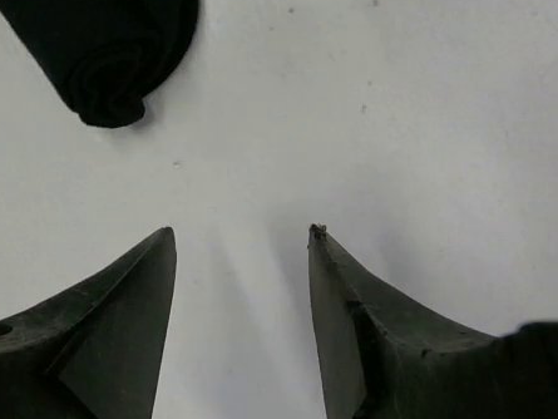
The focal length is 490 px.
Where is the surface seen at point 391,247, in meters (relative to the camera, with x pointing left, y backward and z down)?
(-0.047, -0.208, 0.016)

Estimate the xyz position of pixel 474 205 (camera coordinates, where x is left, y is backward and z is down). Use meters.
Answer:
(-0.078, -0.199, -0.002)

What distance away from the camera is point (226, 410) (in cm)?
24.2

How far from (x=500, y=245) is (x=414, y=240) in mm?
34

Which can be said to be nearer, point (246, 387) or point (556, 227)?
point (556, 227)

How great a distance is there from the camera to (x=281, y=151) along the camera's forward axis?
0.20 m

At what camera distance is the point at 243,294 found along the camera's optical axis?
0.731 ft

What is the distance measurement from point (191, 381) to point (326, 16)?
0.579ft

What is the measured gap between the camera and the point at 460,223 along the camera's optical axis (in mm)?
202

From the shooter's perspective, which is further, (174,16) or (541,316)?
(541,316)

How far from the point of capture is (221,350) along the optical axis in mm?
233

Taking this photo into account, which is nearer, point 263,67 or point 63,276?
point 263,67

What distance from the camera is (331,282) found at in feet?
0.34

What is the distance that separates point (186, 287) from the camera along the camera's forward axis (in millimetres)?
226

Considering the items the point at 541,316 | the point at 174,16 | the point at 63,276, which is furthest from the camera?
the point at 63,276

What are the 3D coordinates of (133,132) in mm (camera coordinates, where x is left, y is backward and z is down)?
(62, -207, -33)

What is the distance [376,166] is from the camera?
0.654 feet

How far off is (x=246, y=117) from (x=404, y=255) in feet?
0.28

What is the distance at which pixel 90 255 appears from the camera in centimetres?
22.7

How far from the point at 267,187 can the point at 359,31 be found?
0.07 m

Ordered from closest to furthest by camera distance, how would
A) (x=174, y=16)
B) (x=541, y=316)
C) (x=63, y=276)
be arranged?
(x=174, y=16) < (x=541, y=316) < (x=63, y=276)

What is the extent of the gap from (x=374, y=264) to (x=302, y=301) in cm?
3.6

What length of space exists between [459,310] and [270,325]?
81mm
